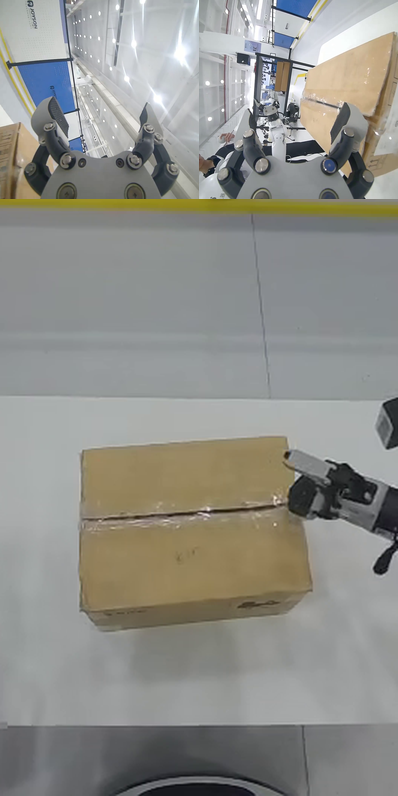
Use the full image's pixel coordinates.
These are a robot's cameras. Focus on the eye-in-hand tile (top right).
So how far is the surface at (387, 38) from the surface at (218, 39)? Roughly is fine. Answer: Around 4421 mm.
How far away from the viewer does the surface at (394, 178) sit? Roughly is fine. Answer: Around 197 mm.
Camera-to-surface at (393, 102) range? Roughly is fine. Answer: Around 129 mm.
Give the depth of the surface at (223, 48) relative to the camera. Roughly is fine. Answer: Around 3014 mm.
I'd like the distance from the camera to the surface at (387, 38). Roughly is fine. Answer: Around 113 mm.
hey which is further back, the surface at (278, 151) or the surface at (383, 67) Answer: The surface at (278, 151).
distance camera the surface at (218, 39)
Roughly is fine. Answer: Around 2897 mm.
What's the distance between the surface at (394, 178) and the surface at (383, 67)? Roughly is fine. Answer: Around 283 mm.
